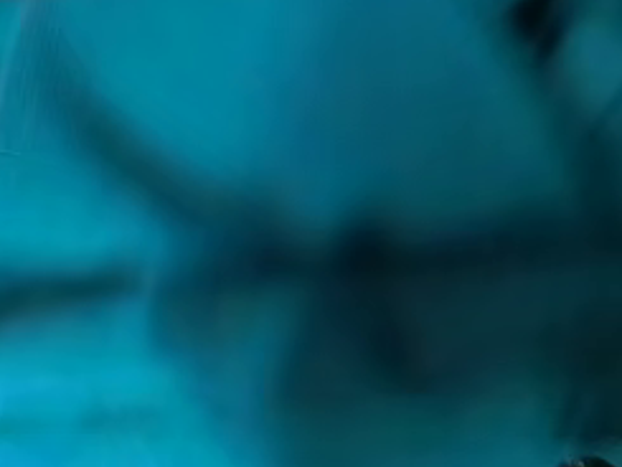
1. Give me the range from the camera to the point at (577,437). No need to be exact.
The depth is 139 millimeters.
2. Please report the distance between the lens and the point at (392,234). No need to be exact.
138 millimeters, roughly.
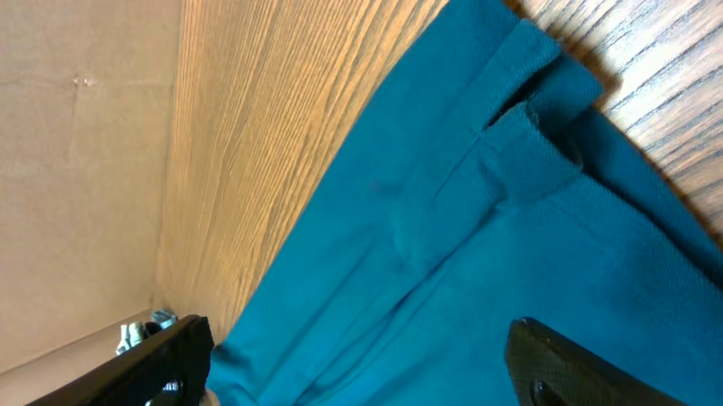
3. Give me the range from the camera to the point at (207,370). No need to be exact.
The depth is 92 millimeters.
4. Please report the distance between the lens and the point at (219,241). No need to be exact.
516 millimeters, roughly.
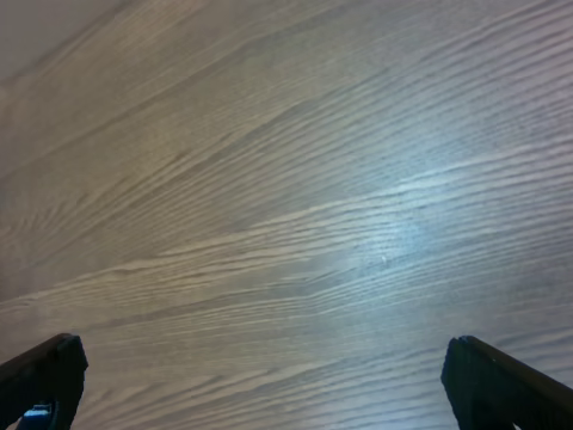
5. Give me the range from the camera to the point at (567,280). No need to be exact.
The depth is 346 millimeters.
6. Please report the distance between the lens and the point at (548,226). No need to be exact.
353 millimeters, roughly.
